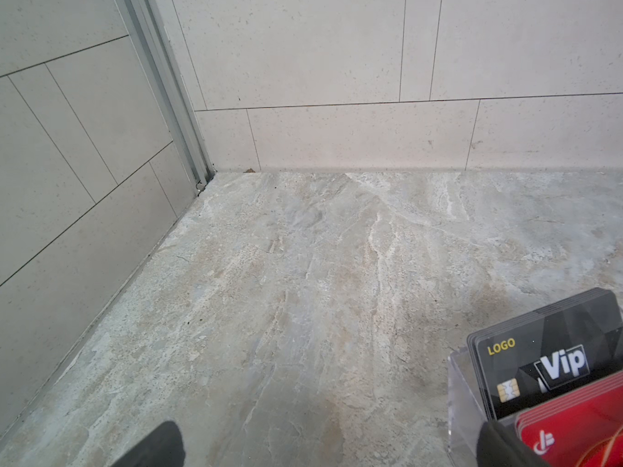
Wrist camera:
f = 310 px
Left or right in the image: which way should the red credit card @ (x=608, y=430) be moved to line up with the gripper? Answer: left
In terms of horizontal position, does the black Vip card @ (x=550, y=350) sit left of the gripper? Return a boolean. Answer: False
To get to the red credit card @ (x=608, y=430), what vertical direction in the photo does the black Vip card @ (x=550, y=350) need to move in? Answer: down
